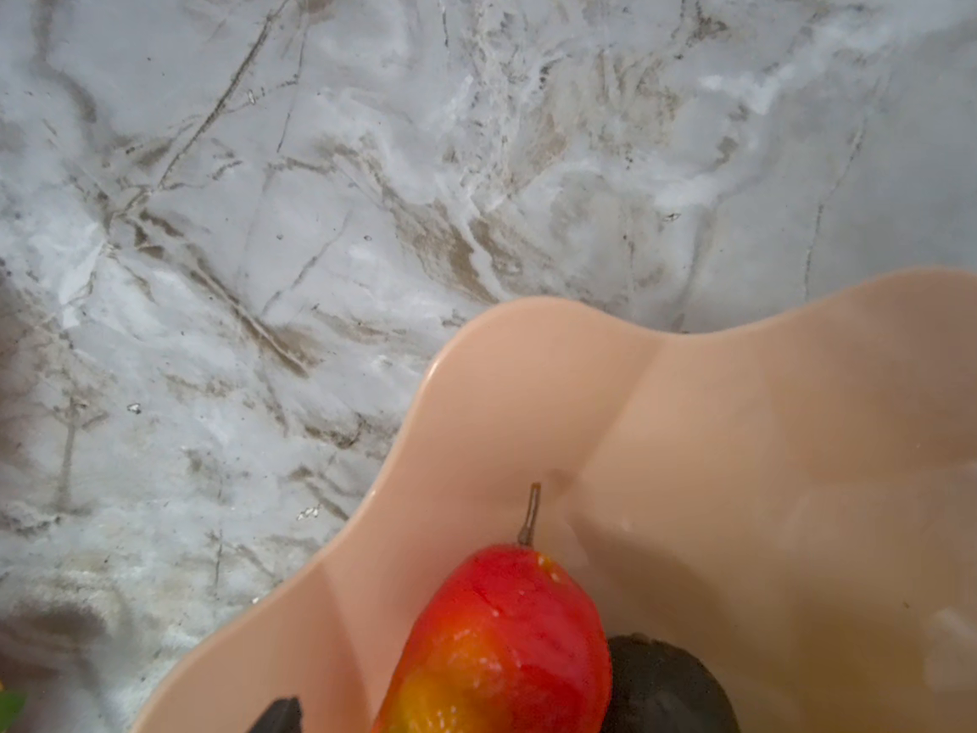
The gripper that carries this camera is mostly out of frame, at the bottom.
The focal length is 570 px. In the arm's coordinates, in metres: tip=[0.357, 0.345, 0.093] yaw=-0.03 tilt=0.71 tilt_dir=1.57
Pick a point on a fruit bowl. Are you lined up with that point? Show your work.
Fruit bowl: pixel (829, 504)
Going straight down, the gripper lands at: (469, 709)
Offset right in the image ≈ 0.090 m
Offset up in the image ≈ 0.036 m
Image right, in the arm's axes = (cos(yaw), sin(yaw)) = (cos(-0.03), sin(-0.03)) = (1.000, -0.030)
Image up, in the arm's axes = (-sin(yaw), cos(yaw)) = (0.030, 1.000)
Move = offset right × image right + offset up × image up = 0.090 × (1.000, -0.030) + 0.036 × (0.030, 1.000) = (0.091, 0.033) m
Target = tip + move = (0.357, 0.345) + (0.091, 0.033) = (0.448, 0.378) m
Length of the move = √(0.091² + 0.033²) = 0.097 m
Lined up (within 0.02 m)? 0.097 ≥ 0.02, so no
